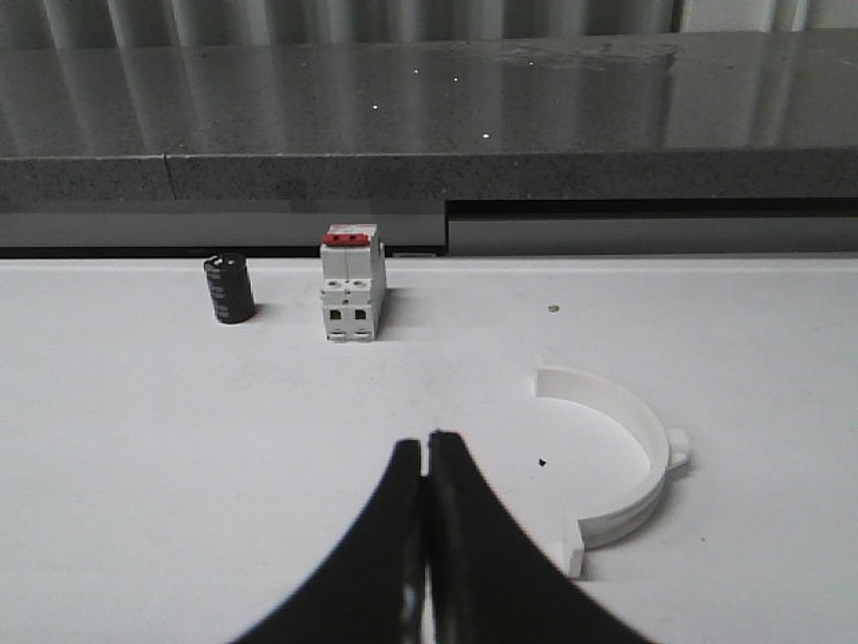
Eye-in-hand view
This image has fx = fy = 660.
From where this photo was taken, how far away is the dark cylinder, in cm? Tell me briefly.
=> Depth: 47.9 cm.
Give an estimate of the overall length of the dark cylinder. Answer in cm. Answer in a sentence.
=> I'd say 5.2 cm.
